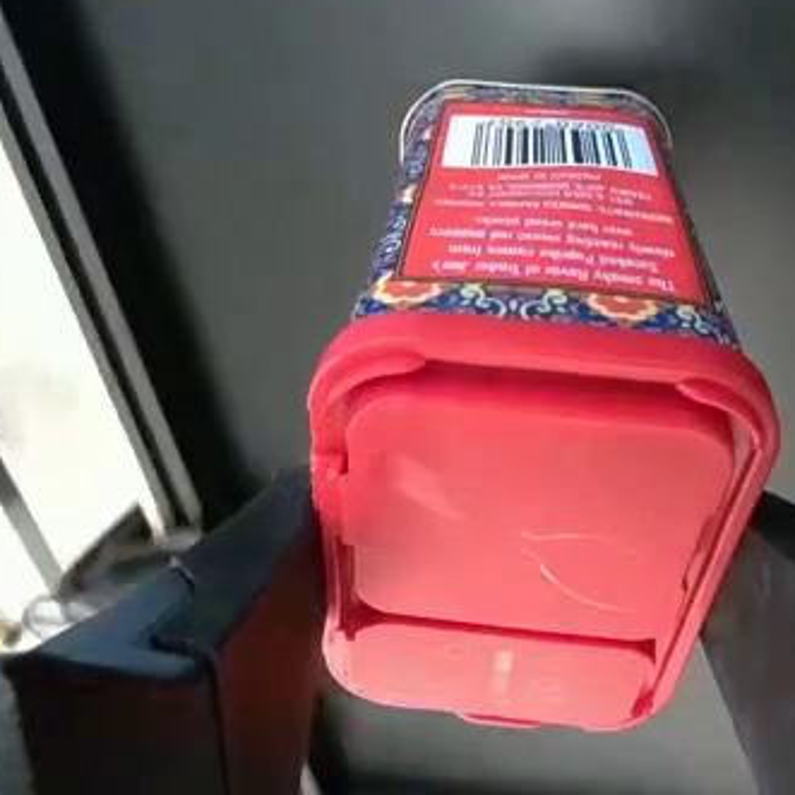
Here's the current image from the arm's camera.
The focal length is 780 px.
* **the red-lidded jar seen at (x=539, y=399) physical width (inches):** 2
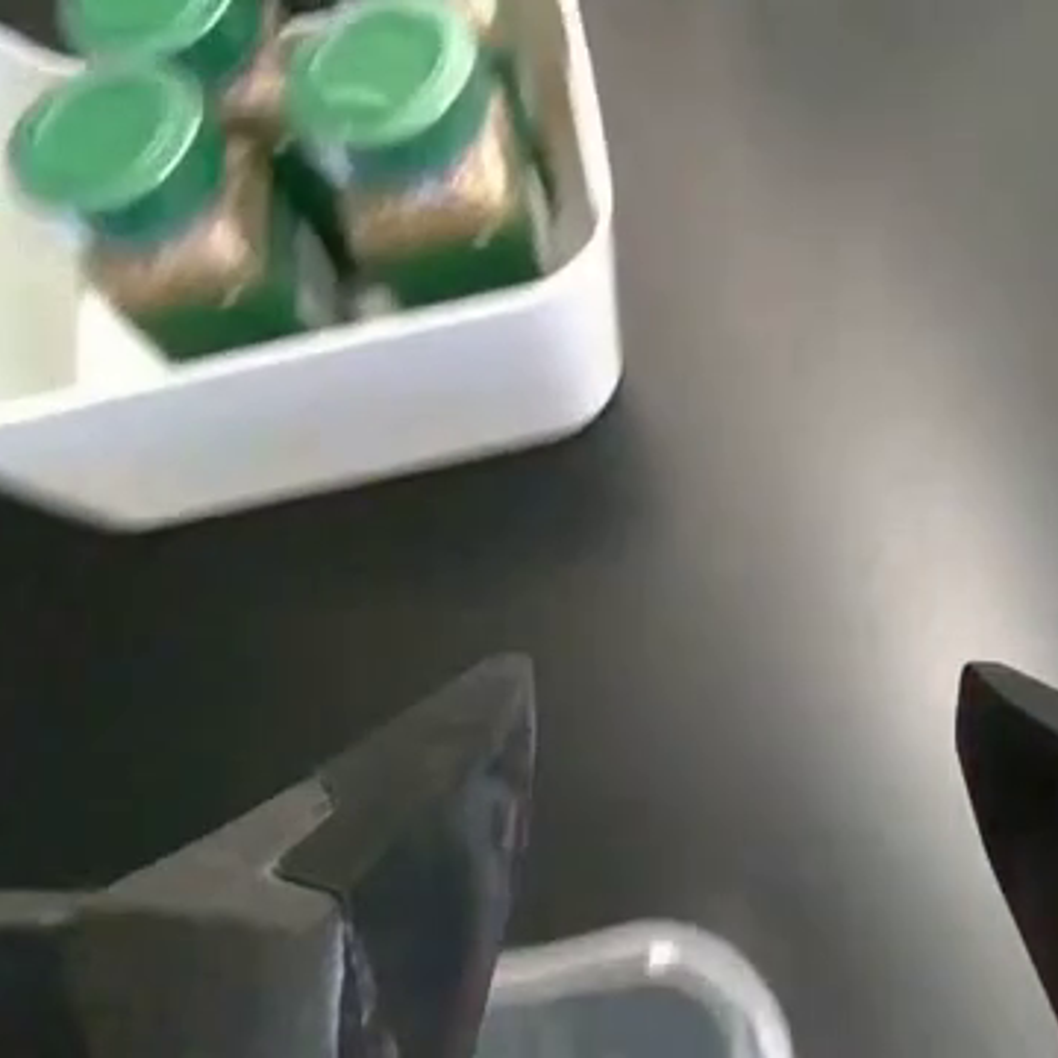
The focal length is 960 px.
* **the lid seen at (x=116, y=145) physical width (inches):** 2
